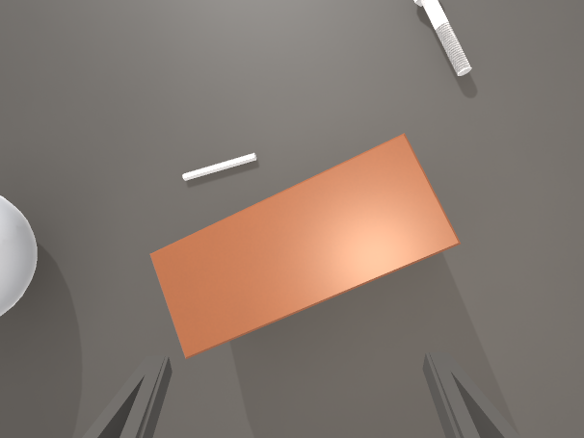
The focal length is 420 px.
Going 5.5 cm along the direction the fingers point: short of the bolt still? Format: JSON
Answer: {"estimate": true}
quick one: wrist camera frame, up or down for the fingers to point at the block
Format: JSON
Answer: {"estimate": "up"}
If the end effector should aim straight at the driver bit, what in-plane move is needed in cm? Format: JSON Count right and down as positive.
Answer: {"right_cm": -3.4, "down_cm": -1.5}
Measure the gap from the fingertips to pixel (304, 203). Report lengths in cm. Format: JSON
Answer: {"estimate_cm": 4.7}
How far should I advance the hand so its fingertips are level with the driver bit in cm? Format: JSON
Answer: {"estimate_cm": 9.8}
